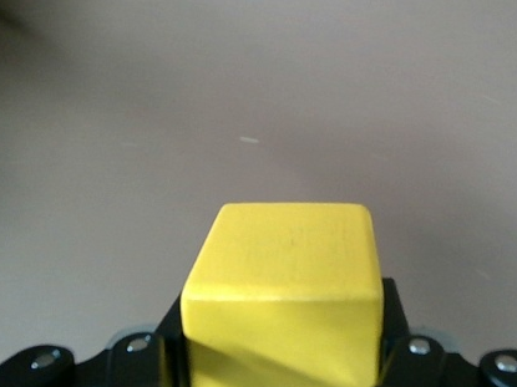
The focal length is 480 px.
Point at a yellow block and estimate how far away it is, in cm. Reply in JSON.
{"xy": [280, 306], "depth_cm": 11.7}
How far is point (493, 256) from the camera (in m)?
0.393
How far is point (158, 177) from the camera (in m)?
0.407
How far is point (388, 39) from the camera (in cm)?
36.5
